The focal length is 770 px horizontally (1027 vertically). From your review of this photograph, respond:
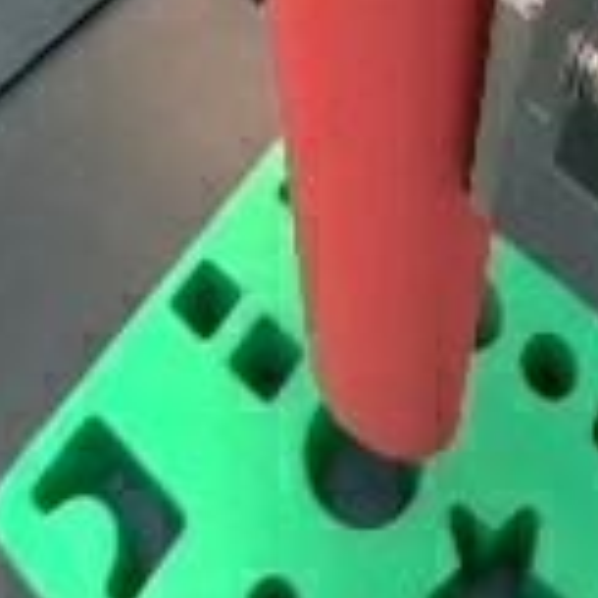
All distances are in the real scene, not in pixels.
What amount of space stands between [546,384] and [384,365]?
21.9 centimetres

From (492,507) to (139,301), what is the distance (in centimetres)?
21.3

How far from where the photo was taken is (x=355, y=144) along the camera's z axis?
5.46 inches

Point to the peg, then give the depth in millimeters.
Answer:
(379,134), 134 millimeters

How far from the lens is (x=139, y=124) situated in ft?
1.598

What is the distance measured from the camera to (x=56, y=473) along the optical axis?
0.354 metres

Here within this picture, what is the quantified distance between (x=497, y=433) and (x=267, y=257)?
12.8 centimetres

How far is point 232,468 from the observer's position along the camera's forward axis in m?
0.341

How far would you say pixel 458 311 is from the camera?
0.177 meters

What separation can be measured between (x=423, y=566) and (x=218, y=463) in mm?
94

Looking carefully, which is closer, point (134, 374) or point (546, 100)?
point (546, 100)

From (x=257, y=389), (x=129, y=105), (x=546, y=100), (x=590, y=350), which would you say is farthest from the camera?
(x=129, y=105)

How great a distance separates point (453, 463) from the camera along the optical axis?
0.335 metres

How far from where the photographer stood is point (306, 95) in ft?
0.457

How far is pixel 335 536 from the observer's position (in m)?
0.326

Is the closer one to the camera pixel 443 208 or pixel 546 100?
pixel 546 100

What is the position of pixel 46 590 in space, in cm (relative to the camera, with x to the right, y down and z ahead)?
(-10.2, 8.9, 32.6)

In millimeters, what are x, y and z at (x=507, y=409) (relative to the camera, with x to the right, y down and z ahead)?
(94, 37, 343)
